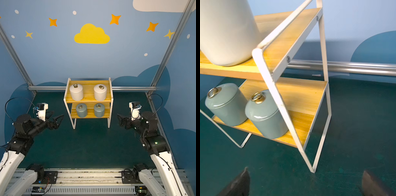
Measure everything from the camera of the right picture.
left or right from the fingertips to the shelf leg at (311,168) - Right
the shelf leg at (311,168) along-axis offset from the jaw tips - 18.8 centimetres
